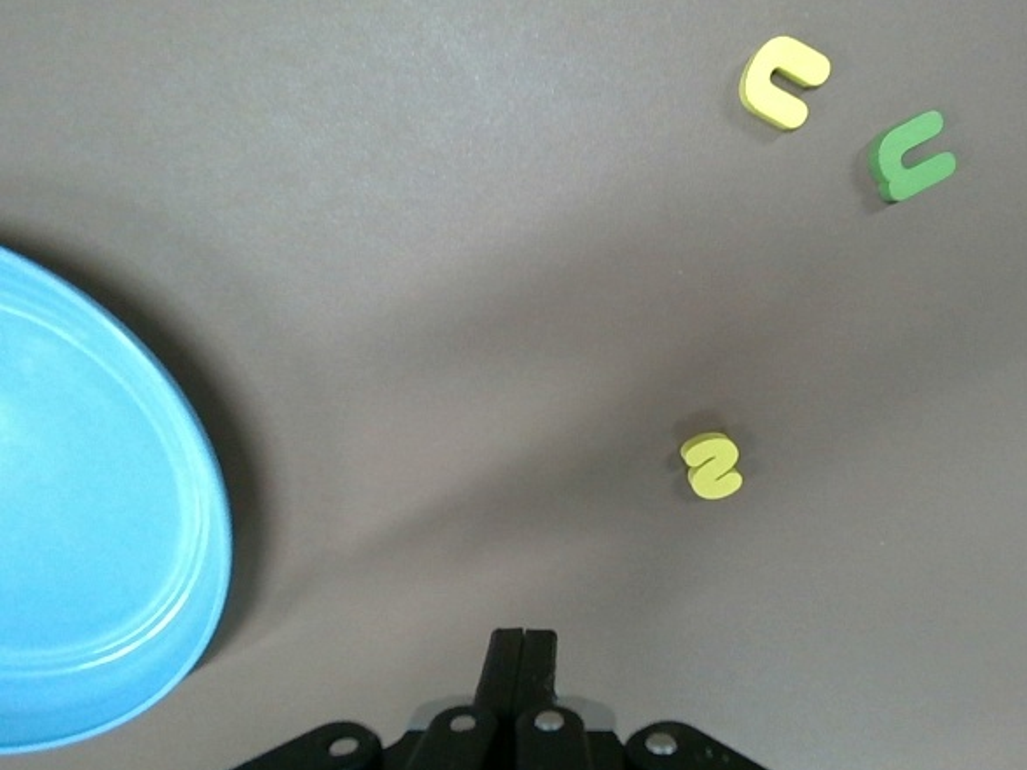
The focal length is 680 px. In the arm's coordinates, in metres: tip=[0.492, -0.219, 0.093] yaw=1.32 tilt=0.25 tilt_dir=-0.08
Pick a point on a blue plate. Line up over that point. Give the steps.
Blue plate: at (114, 508)
Going straight down, the gripper lands at: (525, 490)
Error right in the picture ≈ -0.148 m
Error up in the picture ≈ 0.002 m
Picture right, in the arm's axes = (cos(yaw), sin(yaw)) = (cos(1.32), sin(1.32)) = (0.248, 0.969)
Picture up, in the arm's axes = (-sin(yaw), cos(yaw)) = (-0.969, 0.248)
Move = error right × picture right + error up × picture up = -0.148 × (0.248, 0.969) + 0.002 × (-0.969, 0.248) = (-0.039, -0.143) m
New position = tip + move = (0.492, -0.219) + (-0.039, -0.143) = (0.453, -0.362) m
Distance to move = √((-0.039)² + (-0.143)²) = 0.148 m
Lined up to begin with (within 0.02 m)? 0.148 ≥ 0.02, so no
